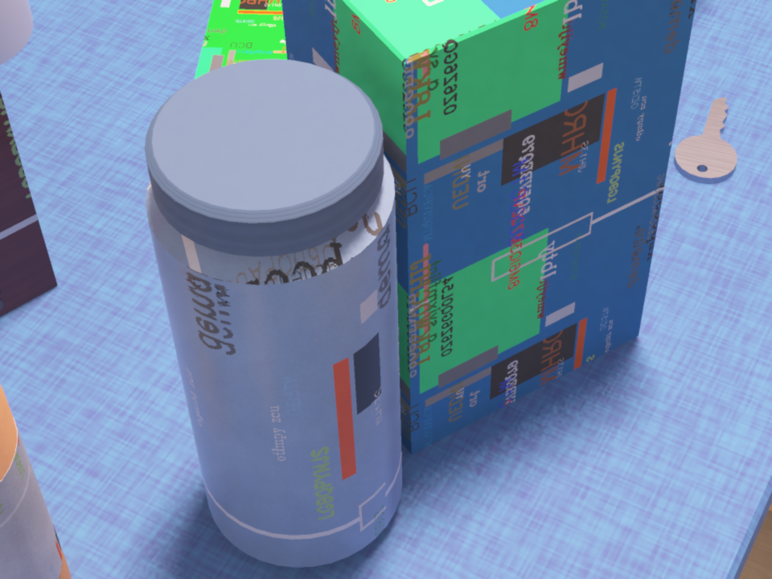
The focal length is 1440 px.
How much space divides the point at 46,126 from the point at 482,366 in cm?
22.1

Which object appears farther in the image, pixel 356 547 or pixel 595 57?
pixel 356 547

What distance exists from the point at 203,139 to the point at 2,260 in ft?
0.575

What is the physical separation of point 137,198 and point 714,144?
0.718 ft

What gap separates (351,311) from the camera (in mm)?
349

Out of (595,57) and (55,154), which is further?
(55,154)

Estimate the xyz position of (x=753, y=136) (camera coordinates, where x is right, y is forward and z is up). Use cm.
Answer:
(14.2, 55.3, 5.9)

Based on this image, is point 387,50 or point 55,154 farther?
point 55,154

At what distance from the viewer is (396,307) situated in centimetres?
37.7

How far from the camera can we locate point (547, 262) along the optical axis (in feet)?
1.401

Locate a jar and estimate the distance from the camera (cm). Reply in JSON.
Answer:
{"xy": [282, 303], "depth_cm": 33.6}

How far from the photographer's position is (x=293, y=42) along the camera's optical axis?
1.299 feet

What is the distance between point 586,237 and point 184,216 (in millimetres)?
148

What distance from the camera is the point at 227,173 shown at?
12.85 inches

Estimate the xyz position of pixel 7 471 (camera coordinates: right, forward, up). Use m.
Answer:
(-0.097, 0.368, -0.047)

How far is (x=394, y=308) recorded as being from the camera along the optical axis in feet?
1.224

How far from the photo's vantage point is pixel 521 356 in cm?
45.5

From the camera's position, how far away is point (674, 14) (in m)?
0.381
